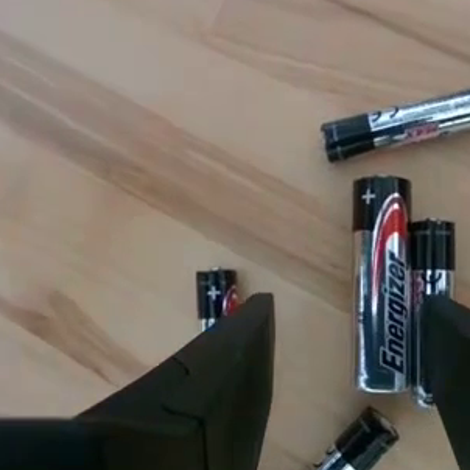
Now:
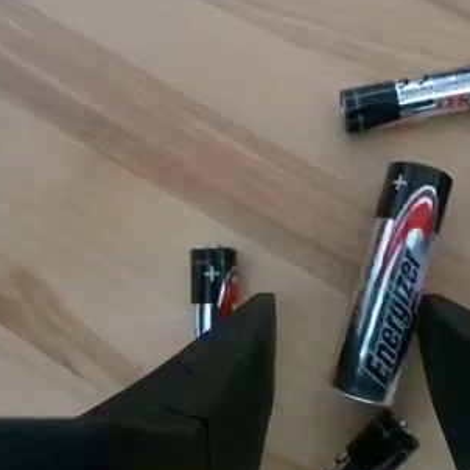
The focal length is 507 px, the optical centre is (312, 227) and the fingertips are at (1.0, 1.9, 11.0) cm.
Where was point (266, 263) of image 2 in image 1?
[262, 280]
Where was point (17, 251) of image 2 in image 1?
[51, 275]
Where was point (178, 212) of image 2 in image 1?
[184, 237]
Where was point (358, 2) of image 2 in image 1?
[339, 39]
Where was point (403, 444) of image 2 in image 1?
[383, 438]
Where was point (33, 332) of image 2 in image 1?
[67, 344]
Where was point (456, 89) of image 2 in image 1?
[424, 119]
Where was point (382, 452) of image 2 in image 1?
[365, 445]
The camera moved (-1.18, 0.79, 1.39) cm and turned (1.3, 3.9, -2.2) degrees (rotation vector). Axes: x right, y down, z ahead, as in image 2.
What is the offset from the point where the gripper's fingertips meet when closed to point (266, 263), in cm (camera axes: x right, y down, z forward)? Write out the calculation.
Match in image 1: (262, 280)
Lens distortion: small
Corrected for the turn = (262, 280) rotated by (-1.3, -3.9, 2.2) degrees = (224, 290)
Disparity in x = 224 - 266 = -42 px
Pixels from centre = 224 - 312 = -88 px
Depth = (focal length × move right - pixels from centre × move ahead) / disparity = (507 × (-1.18) - (-88) × 1.39) / (-42) = (-598.26 - (-122.32)) / (-42) = -475.94 / (-42) = 11.3 cm
Right of the camera = (x - centre x) × depth / focal length = (266 - 312) × 11.3 / 507 = -1.0 cm
Down from the camera = (y - centre y) × depth / focal length = (263 - 227) × 11.3 / 507 = 0.8 cm
From the fingertips = (right, down, depth) - fingertips = (-1.0, 0.8, 11.3) - (1.0, 1.9, 11.0) = (-2.0, -1.1, 0.3) cm
Is that point where the fingertips would close? maybe
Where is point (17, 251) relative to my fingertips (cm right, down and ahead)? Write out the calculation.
Match in image 1: (51, 275)
Lens distortion: small
Corrected for the turn = (51, 275) rotated by (-1.3, -3.9, 2.2) degrees = (3, 278)
Disparity in y = 278 - 251 = 27 px
Pixels from centre = 278 - 227 = 51 px
Depth = (focal length × move down - pixels from centre × move ahead) / disparity = (507 × 0.79 - 51 × 1.39) / 27 = (400.53 - 70.89) / 27 = 329.64 / 27 = 12.2 cm
Right of the camera = (x - centre x) × depth / focal length = (17 - 312) × 12.2 / 507 = -7.1 cm
Down from the camera = (y - centre y) × depth / focal length = (251 - 227) × 12.2 / 507 = 0.6 cm
From the fingertips = (right, down, depth) - fingertips = (-7.1, 0.6, 12.2) - (1.0, 1.9, 11.0) = (-8.1, -1.3, 1.2) cm
Is that point where the fingertips would close? no
